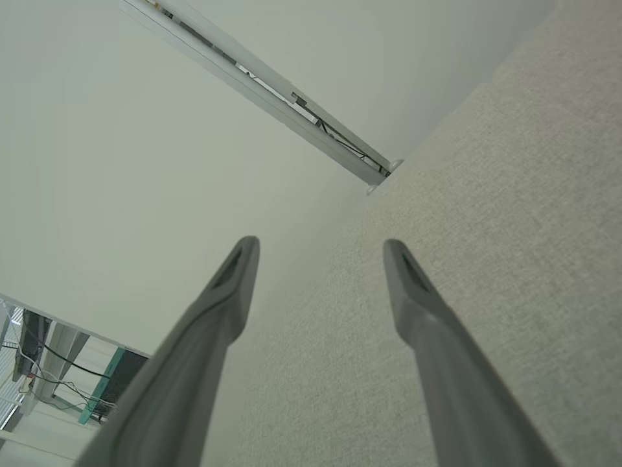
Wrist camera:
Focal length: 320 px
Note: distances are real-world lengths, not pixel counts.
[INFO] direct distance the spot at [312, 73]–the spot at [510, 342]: 588 millimetres
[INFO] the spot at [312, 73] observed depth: 607 millimetres
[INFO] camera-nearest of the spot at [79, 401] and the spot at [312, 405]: the spot at [312, 405]
